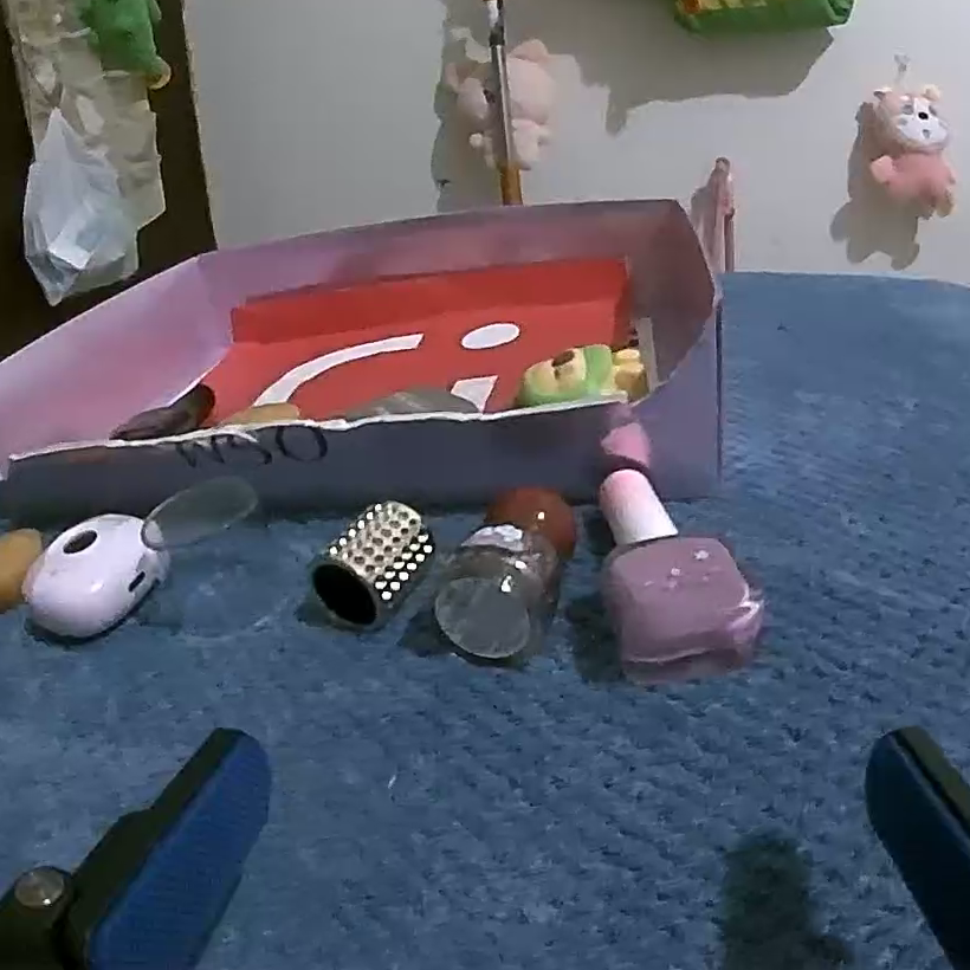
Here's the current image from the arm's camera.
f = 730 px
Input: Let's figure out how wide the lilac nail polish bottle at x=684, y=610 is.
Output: ~3.2 cm.
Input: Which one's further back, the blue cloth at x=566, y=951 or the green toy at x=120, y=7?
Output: The green toy.
